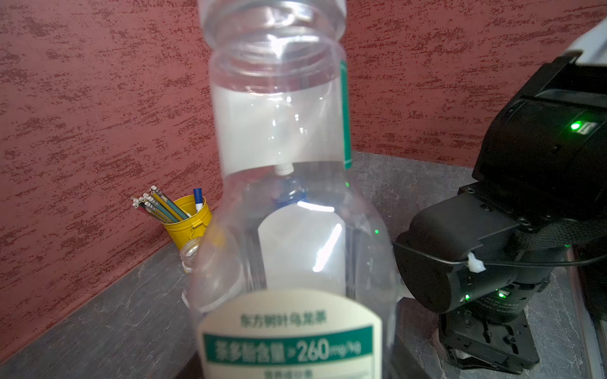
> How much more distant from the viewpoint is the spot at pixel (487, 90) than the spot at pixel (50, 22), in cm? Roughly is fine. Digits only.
20
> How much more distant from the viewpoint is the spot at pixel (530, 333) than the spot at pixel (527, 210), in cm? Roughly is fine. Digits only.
5
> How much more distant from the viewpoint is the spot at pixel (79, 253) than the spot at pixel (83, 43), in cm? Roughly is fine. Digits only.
6
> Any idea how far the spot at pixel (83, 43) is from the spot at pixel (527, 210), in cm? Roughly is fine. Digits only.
65
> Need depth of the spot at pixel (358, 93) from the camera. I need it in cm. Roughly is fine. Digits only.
75
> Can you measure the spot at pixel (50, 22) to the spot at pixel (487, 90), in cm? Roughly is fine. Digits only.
91
